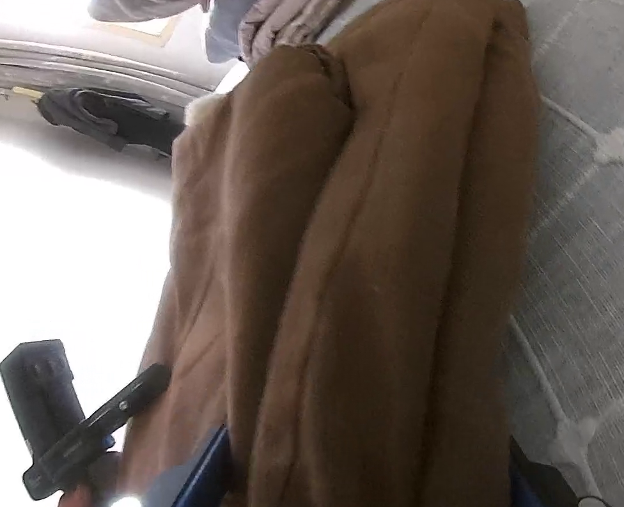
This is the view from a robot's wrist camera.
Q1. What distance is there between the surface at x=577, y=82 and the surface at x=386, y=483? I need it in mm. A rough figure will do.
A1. about 154 mm

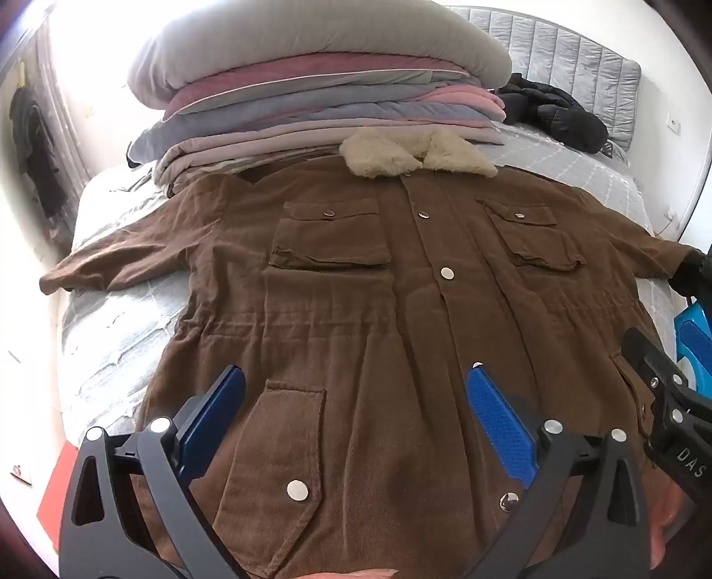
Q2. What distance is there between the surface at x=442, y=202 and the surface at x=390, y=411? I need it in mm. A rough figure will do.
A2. about 324 mm

